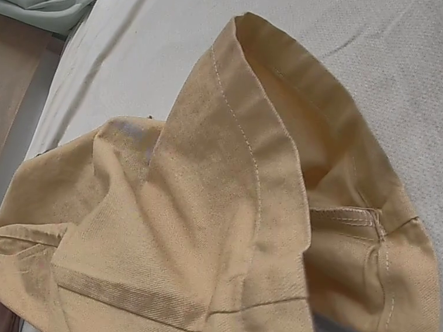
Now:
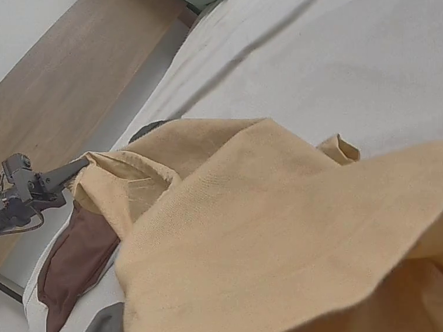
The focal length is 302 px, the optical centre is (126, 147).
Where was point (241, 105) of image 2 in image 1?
[98, 115]
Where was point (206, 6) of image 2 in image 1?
[69, 30]
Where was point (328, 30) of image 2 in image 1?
[157, 18]
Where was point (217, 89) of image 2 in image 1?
[81, 107]
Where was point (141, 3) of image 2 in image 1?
[7, 44]
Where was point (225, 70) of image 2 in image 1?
[85, 86]
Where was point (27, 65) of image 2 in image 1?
out of view
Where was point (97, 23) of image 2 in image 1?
out of view
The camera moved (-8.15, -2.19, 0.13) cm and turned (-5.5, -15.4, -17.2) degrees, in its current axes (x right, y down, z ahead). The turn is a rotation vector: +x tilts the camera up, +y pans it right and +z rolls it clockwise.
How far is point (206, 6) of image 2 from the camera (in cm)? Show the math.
Same point in image 1: (69, 30)
Lens distortion: too large to triangulate
Estimated depth ≈ 128.3 cm
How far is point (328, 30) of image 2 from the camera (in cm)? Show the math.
Same point in image 1: (157, 18)
Lens distortion: too large to triangulate
Estimated depth ≈ 38.5 cm
